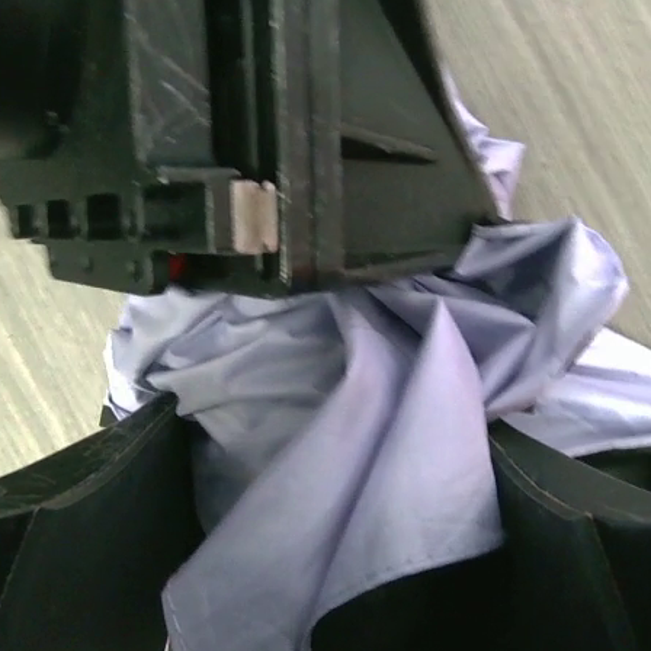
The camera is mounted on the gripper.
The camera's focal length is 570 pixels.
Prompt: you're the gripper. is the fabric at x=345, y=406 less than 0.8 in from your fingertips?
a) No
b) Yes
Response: a

